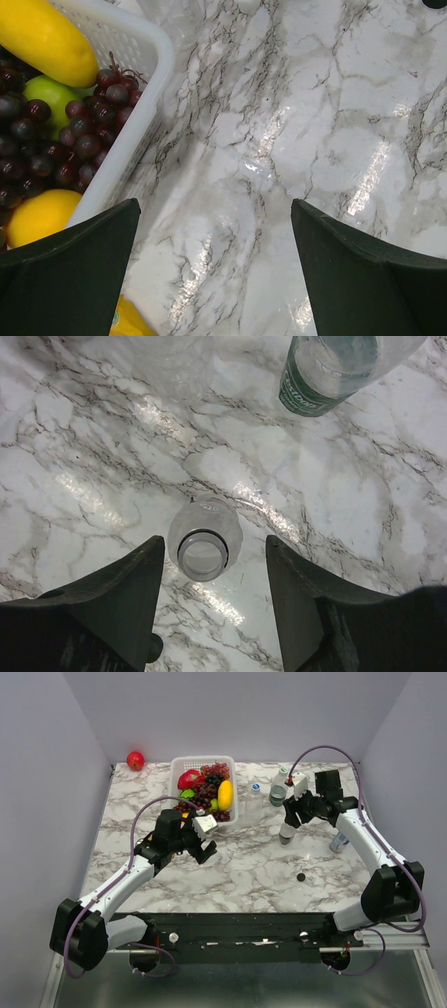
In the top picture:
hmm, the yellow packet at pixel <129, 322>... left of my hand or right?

left

